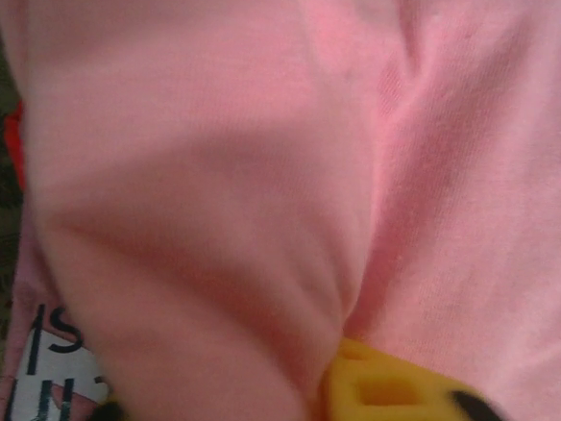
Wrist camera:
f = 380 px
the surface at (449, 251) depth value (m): 0.10
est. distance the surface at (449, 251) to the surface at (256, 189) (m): 0.05
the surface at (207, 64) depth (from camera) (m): 0.08
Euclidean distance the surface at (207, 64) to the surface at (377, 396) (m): 0.07
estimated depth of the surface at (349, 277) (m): 0.09
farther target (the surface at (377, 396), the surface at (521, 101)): surface at (521, 101)
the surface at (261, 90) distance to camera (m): 0.08
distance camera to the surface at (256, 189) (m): 0.08
